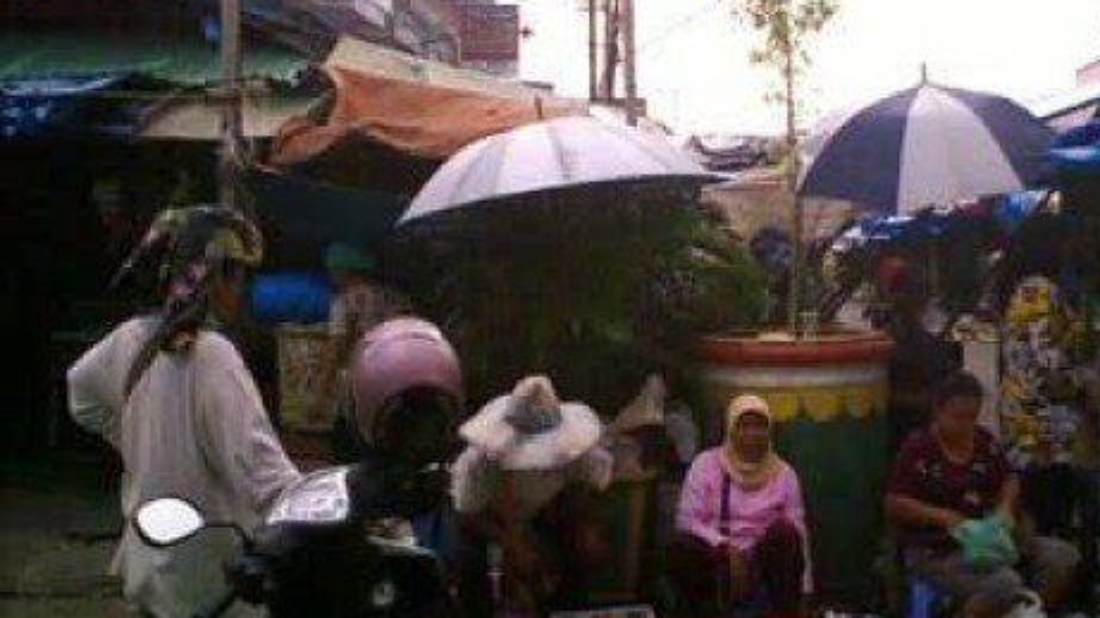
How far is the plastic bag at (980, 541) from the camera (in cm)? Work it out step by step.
Opposite edges: (953, 541), (1015, 541)
True span ≈ 24.9 cm
Span in the image = 1015 - 953 = 62 px
Focal length ≈ 1470 px
Distance = focal length * true span / span in the image = 1470 * 24.9 / 62 = 590.4 cm
